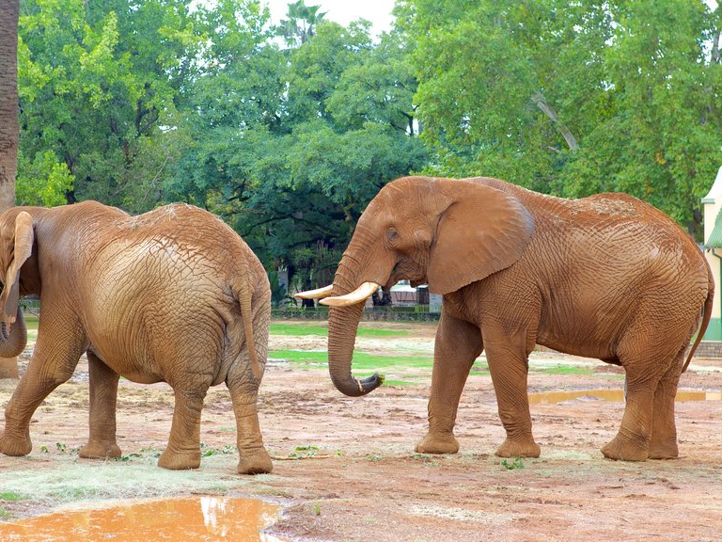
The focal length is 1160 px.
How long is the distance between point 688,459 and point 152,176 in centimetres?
4191

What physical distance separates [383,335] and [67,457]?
29.8 metres

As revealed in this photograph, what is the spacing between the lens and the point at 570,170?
3937 cm

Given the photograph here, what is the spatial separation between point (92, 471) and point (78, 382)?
10.7 metres

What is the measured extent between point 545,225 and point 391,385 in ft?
32.7

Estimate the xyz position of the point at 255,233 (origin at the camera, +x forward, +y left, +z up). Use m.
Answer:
(52.68, 4.83, 1.70)

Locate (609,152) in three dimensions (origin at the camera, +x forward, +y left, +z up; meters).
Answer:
(38.25, -8.15, 3.87)

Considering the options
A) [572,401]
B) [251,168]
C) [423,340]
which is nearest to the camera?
[572,401]

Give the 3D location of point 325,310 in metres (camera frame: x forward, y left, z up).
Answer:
(50.35, 1.54, -1.70)

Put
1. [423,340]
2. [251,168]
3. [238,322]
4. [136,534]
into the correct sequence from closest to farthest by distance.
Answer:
1. [136,534]
2. [238,322]
3. [423,340]
4. [251,168]

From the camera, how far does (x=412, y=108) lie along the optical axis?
4898 cm

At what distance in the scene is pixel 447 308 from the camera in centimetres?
1100

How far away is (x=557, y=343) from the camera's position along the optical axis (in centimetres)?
1097

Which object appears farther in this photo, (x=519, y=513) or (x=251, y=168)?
(x=251, y=168)

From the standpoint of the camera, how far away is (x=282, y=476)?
30.0 feet

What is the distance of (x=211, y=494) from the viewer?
822 centimetres

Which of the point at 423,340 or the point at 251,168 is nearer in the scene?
the point at 423,340

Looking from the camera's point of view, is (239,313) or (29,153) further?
(29,153)

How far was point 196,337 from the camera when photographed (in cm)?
900

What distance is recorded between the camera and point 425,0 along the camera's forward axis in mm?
45523

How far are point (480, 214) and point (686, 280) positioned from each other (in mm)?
2024

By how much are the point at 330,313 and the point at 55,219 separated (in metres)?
2.59

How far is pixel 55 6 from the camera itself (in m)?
47.7
